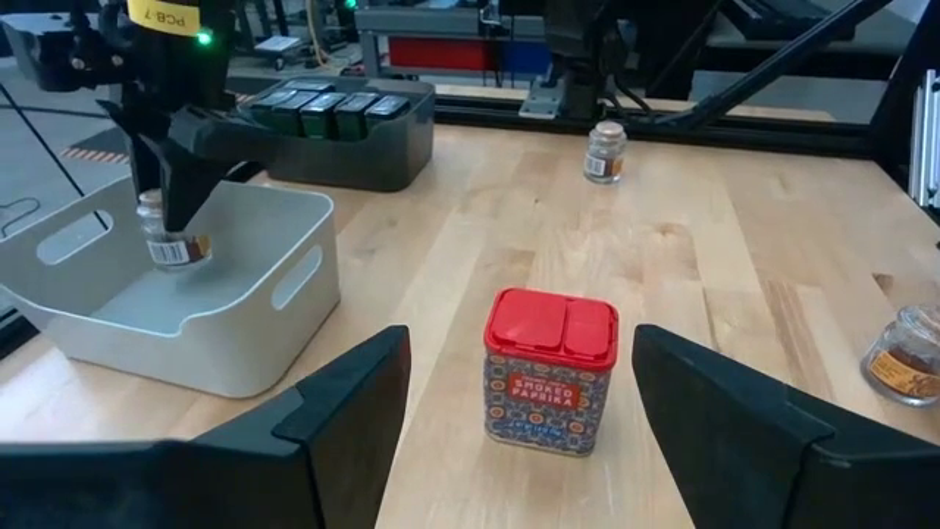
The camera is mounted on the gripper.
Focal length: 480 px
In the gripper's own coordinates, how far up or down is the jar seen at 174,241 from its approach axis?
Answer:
1.8 in down.
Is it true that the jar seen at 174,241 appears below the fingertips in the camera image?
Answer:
No.
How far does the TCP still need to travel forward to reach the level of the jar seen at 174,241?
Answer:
9.5 in.
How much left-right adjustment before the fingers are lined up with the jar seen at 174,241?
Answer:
9.3 in to the left.
